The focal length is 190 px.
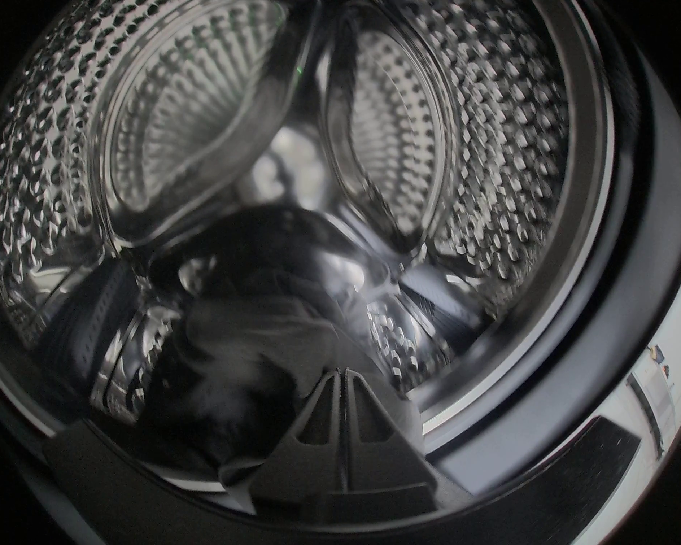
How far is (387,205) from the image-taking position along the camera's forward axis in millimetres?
266

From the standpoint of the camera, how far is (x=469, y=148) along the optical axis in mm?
203

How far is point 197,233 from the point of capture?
0.596 ft

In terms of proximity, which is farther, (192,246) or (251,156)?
(192,246)

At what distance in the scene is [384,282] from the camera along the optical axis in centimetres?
33.2

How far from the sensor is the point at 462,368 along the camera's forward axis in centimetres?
12.7

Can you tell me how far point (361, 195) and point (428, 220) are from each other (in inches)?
5.65

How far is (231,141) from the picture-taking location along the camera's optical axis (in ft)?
0.45

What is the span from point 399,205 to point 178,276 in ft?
1.11

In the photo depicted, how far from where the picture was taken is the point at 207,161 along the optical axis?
0.14 metres

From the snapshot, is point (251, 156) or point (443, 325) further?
point (443, 325)

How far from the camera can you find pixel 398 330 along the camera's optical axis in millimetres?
281

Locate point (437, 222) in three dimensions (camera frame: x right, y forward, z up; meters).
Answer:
(0.163, 0.288, 0.083)

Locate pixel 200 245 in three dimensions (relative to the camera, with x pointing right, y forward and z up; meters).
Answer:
(-0.170, 0.194, 0.034)

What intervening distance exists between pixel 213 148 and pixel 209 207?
61 millimetres

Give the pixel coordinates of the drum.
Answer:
[497, 140]

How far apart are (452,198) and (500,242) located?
104 millimetres

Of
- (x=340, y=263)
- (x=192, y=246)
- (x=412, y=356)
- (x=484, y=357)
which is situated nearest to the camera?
(x=484, y=357)
